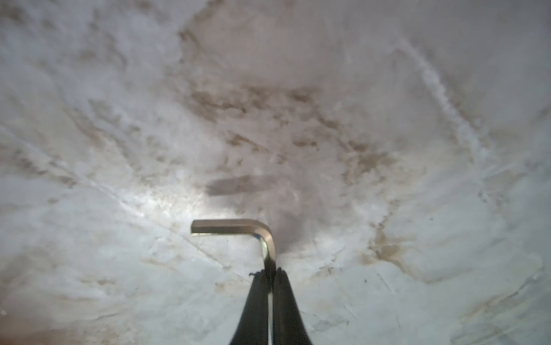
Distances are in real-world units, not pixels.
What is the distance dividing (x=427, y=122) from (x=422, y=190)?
33 mm

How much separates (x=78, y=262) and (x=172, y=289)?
4.6cm

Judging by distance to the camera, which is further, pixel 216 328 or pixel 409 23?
pixel 216 328

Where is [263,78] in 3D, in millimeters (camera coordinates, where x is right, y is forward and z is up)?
(-3, 65, 29)

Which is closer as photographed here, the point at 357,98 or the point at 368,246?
the point at 357,98

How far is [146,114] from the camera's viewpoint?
6.7 cm

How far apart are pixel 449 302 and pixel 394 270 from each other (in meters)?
0.073

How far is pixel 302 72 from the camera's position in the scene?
0.066 meters

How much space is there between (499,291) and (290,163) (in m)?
0.199

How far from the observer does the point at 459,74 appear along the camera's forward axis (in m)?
0.071

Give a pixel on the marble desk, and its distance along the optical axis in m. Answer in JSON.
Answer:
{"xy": [119, 119], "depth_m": 0.067}

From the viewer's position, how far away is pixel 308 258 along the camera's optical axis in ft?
0.355

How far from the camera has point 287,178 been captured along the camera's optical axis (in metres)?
0.084

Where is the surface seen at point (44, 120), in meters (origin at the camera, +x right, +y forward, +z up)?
(-0.076, 0.065, 0.016)

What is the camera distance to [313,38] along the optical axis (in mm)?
61

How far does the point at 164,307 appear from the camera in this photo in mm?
116

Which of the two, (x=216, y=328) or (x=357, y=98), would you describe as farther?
(x=216, y=328)

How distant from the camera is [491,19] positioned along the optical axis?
0.209ft
